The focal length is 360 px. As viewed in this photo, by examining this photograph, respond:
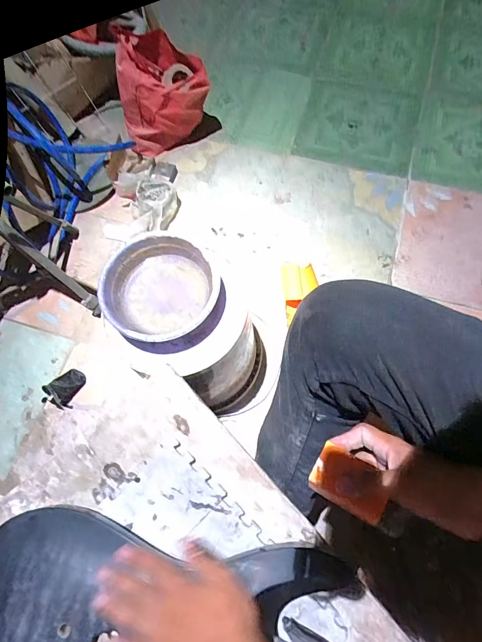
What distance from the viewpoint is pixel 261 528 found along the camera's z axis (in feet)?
1.502

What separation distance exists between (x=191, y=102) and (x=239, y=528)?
3.734 ft

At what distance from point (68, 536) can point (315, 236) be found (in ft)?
3.075

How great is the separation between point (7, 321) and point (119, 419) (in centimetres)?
72.0

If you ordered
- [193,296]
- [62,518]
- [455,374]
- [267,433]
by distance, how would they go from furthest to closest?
[193,296] > [267,433] > [62,518] > [455,374]

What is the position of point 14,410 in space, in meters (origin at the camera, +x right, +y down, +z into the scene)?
(-0.585, 0.232, 0.938)

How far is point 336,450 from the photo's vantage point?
14.83 inches

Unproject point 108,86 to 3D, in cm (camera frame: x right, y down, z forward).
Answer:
(-42.5, -75.3, 116.5)

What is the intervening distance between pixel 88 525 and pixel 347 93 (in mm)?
1425

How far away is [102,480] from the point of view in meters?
0.488

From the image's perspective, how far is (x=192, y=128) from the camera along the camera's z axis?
3.916 feet

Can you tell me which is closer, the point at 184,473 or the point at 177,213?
the point at 184,473

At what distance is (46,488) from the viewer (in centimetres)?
48.6

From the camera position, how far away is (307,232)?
3.580 ft

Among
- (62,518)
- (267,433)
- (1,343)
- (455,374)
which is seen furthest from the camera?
(1,343)

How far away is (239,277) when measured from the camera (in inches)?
42.08

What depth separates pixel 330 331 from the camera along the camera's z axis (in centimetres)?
36.9

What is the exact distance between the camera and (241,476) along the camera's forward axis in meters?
0.482

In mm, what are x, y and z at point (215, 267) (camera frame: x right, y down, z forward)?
(-75, -158, 1072)

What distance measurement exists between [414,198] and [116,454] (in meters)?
1.079

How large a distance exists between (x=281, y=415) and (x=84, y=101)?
1288 mm

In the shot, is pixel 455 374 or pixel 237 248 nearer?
pixel 455 374

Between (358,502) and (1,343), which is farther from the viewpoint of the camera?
(1,343)
